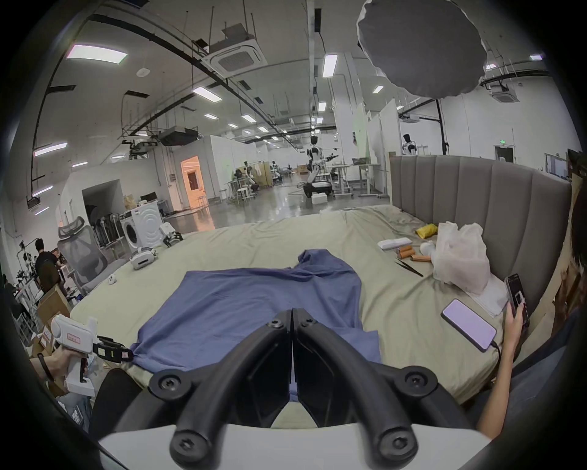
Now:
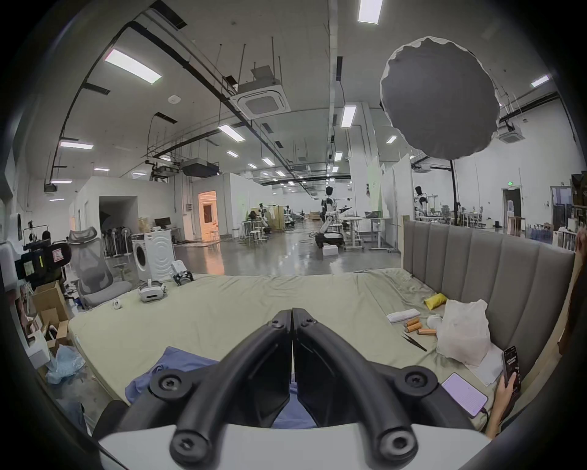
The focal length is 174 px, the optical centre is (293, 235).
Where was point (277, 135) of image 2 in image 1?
[256, 91]
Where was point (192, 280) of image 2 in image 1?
[181, 240]
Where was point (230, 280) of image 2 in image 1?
[218, 232]
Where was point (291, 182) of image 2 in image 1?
[274, 137]
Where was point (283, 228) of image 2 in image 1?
[270, 183]
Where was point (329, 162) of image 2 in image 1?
[313, 113]
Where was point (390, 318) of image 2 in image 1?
[381, 245]
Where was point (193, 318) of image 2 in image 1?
[183, 271]
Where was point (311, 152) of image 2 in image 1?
[293, 105]
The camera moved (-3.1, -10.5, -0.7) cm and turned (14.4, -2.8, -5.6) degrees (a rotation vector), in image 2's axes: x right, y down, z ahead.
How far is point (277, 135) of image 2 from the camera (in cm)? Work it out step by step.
In image 1: (256, 91)
Lens distortion: too large to triangulate
Depth ≈ 720.3 cm
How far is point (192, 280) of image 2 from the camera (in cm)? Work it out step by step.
In image 1: (181, 240)
Lens distortion: too large to triangulate
Depth ≈ 120.6 cm
